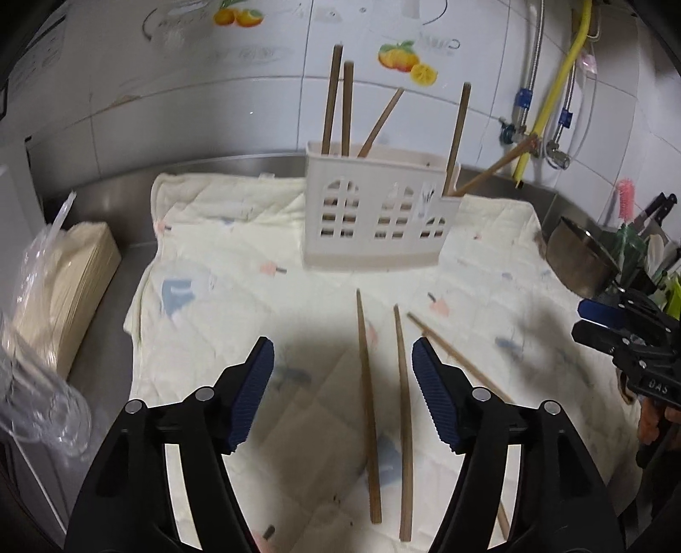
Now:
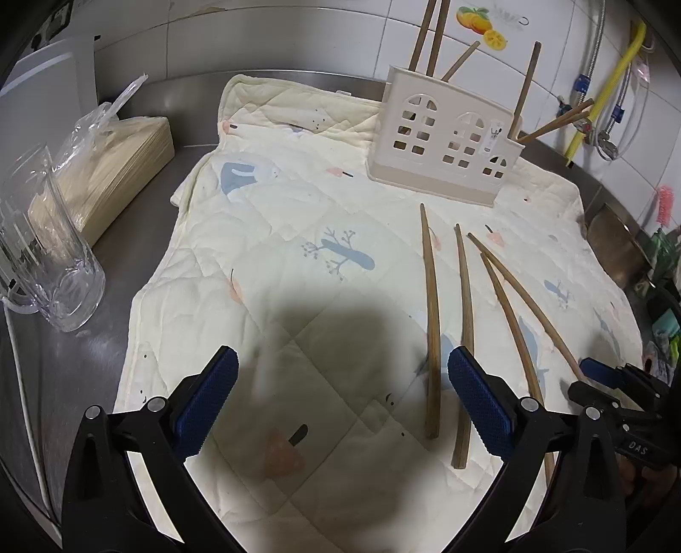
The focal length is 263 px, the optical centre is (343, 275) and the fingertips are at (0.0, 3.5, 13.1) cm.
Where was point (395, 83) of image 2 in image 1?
[312, 170]
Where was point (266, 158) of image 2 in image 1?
[202, 265]
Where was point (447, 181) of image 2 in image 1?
[384, 254]
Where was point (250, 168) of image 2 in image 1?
[187, 283]
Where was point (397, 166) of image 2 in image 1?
[330, 252]
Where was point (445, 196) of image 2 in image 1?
[384, 269]
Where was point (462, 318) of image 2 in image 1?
[400, 414]
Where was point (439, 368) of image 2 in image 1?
[376, 468]
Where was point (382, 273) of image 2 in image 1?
[319, 384]
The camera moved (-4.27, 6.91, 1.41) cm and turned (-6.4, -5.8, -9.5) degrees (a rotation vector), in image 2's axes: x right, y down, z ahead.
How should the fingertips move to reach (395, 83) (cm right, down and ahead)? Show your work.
In image 1: (312, 170)
Lens distortion: too large to triangulate
Estimated depth ≈ 21.6 cm
Right of the camera ≈ 5.4 cm
Down from the camera ≈ -19.9 cm
From the fingertips = (right, down, depth) - fingertips = (5.4, -19.9, 21.6) - (0.0, 3.5, 13.1) = (5.4, -23.4, 8.5) cm
Between the fingers? no
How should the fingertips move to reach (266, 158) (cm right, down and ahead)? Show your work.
In image 1: (202, 265)
Lens distortion: too large to triangulate
Estimated depth ≈ 28.5 cm
Right of the camera ≈ -9.3 cm
Down from the camera ≈ -14.1 cm
From the fingertips = (right, down, depth) - fingertips = (-9.3, -14.1, 28.5) - (0.0, 3.5, 13.1) = (-9.3, -17.6, 15.4) cm
Between the fingers? no
